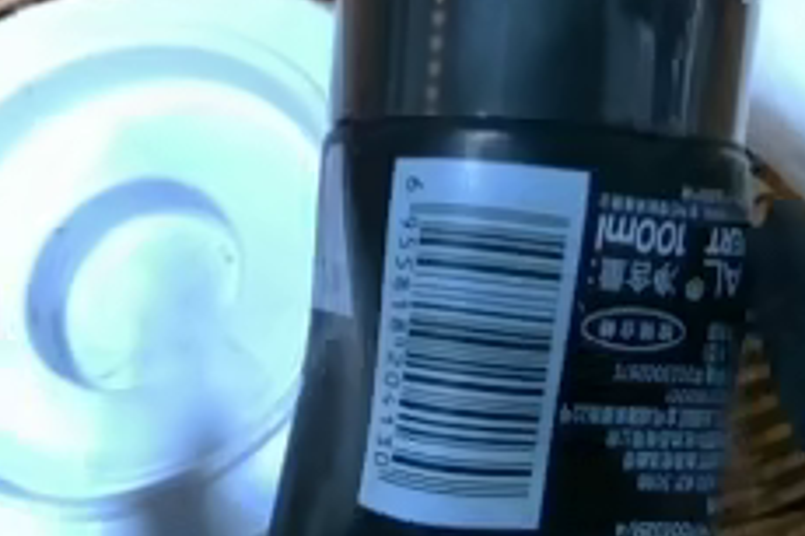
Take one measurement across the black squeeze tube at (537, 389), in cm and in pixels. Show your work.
True size ~ 4.5 cm
Endpoints: (304, 380), (731, 397)
Apparent size = sqrt((731 - 304)**2 + (397 - 380)**2) = 427 px
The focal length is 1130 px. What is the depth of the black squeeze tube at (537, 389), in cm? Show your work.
Depth = focal length * true size / apparent size = 1130 * 4.5 / 427 = 11.9 cm
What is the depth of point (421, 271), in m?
0.114
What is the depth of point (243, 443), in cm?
15.6
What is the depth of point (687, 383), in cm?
11.5
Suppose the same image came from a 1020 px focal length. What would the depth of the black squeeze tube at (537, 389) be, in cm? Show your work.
Depth = focal length * true size / apparent size = 1020 * 4.5 / 427 = 10.7 cm
